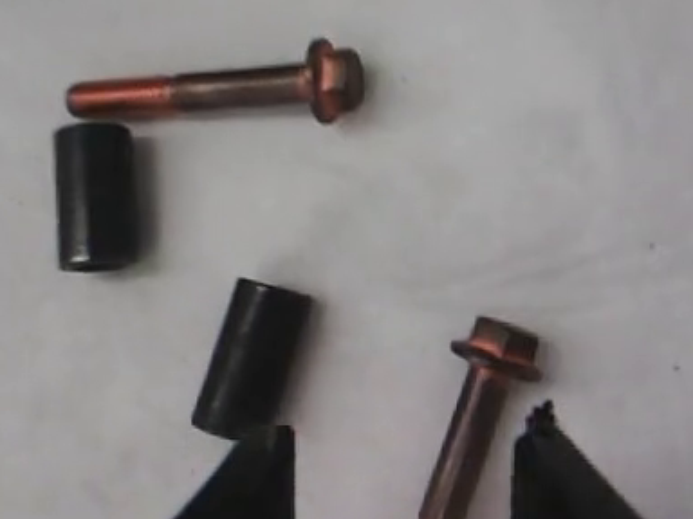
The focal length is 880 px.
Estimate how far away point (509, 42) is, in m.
0.207
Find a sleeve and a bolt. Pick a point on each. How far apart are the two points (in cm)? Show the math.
Sleeve: pixel (253, 354), depth ≈ 18.6 cm
Bolt: pixel (457, 496), depth ≈ 18.2 cm
Offset across the image ≈ 5.1 cm
Depth offset = 18.6 - 18.2 = 0.4 cm
Straight-line distance = √(offset across the image² + depth offset²) = √(5.1² + 0.4²) = 5.1 cm
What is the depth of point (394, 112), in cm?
20.9
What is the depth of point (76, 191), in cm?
20.1
